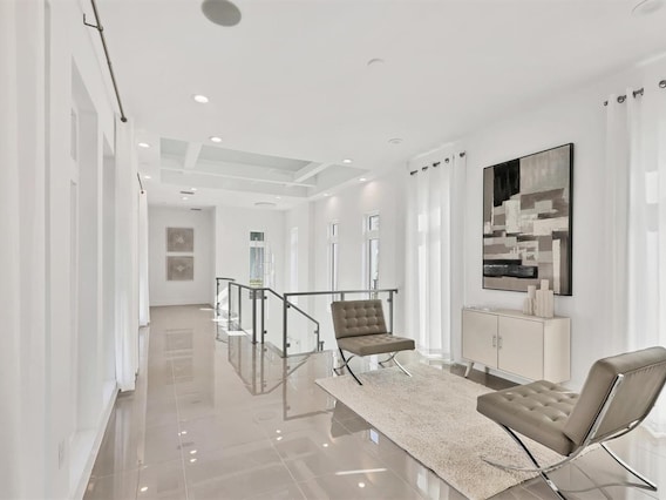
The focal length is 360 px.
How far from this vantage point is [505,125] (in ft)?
13.9

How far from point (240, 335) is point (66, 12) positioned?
5.67 m

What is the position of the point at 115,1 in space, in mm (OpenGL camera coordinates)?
(-1398, 1594, -2320)

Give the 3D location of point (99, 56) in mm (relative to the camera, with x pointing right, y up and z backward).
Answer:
(-1729, 1425, -2668)

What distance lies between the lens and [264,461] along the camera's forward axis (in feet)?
8.24

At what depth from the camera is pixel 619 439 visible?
9.48 ft

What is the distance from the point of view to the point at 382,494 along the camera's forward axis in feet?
7.17

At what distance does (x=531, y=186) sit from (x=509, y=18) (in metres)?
1.95

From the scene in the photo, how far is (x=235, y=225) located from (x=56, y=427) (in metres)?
9.40

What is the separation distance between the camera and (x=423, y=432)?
2901mm

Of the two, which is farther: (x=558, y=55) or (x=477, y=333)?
(x=477, y=333)

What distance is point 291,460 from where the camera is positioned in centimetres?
253

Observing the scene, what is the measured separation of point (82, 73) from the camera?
2.23m

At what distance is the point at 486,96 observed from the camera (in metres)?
3.63

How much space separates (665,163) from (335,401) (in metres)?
3.51

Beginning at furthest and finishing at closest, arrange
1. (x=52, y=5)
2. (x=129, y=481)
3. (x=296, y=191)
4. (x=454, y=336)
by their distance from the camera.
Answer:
(x=296, y=191), (x=454, y=336), (x=129, y=481), (x=52, y=5)

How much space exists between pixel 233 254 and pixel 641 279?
9.48 meters

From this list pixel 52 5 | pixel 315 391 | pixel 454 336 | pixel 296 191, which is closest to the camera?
pixel 52 5

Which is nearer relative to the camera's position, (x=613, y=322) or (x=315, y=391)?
(x=613, y=322)

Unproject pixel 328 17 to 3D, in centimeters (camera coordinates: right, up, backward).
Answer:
(-3, 160, -247)

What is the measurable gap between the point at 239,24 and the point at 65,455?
2775 millimetres

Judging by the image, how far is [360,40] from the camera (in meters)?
2.71

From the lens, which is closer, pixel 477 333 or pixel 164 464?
pixel 164 464
